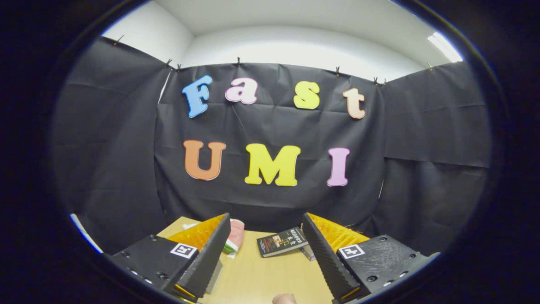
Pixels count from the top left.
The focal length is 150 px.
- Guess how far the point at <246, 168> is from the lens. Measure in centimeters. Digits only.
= 99.2
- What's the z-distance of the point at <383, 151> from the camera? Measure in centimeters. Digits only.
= 91.8
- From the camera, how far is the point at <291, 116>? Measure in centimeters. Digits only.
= 99.6
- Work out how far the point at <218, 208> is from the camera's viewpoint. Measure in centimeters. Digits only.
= 97.1
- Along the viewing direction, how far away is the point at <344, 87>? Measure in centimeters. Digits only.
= 100.4
